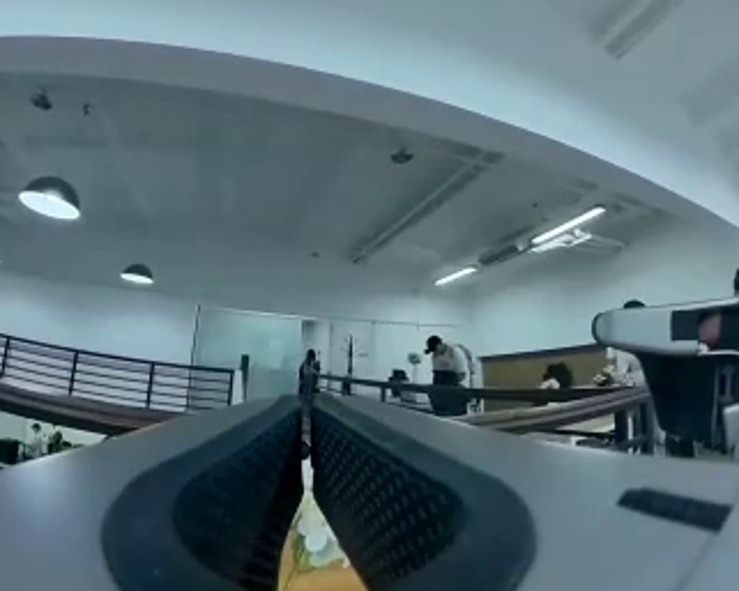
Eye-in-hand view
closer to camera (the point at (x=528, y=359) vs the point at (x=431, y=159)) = the point at (x=431, y=159)
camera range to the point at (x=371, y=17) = 1.29m
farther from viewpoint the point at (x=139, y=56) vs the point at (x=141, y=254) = the point at (x=141, y=254)
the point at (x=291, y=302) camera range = 6.82m
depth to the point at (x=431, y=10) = 1.48m
